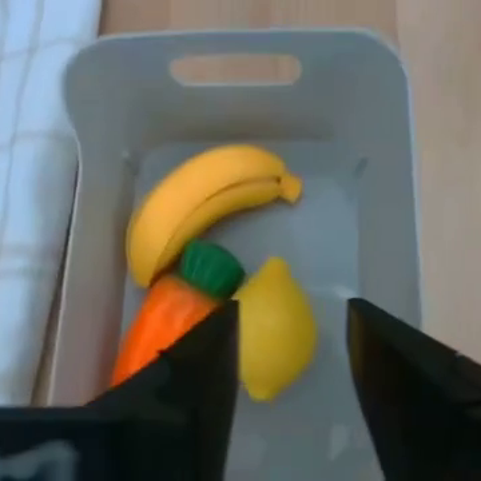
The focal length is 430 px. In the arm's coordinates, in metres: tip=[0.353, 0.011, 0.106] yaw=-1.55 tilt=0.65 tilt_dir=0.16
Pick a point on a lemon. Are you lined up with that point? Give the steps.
Lemon: at (275, 328)
Where the gripper would land if lowered straight down: (295, 337)
Error right in the image ≈ -0.008 m
Error up in the image ≈ 0.003 m
Image right, in the arm's axes = (cos(yaw), sin(yaw)) = (cos(-1.55), sin(-1.55)) = (0.021, -1.000)
Image up, in the arm's axes = (-sin(yaw), cos(yaw)) = (1.000, 0.021)
Move = error right × image right + error up × image up = -0.008 × (0.021, -1.000) + 0.003 × (1.000, 0.021) = (0.003, 0.008) m
Goal = tip + move = (0.353, 0.011) + (0.003, 0.008) = (0.356, 0.019) m
Distance to move = √(0.003² + 0.008²) = 0.009 m
Lined up (within 0.02 m)? 0.009 < 0.02, so yes
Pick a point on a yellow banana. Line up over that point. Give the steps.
Yellow banana: at (202, 201)
Where the gripper would land if lowered straight down: (295, 337)
Error right in the image ≈ -0.042 m
Error up in the image ≈ 0.063 m
Image right, in the arm's axes = (cos(yaw), sin(yaw)) = (cos(-1.55), sin(-1.55)) = (0.021, -1.000)
Image up, in the arm's axes = (-sin(yaw), cos(yaw)) = (1.000, 0.021)
Move = error right × image right + error up × image up = -0.042 × (0.021, -1.000) + 0.063 × (1.000, 0.021) = (0.062, 0.043) m
Goal = tip + move = (0.353, 0.011) + (0.062, 0.043) = (0.415, 0.054) m
Distance to move = √(0.062² + 0.043²) = 0.075 m
Lined up before moving (within 0.02 m)? 0.075 ≥ 0.02, so no
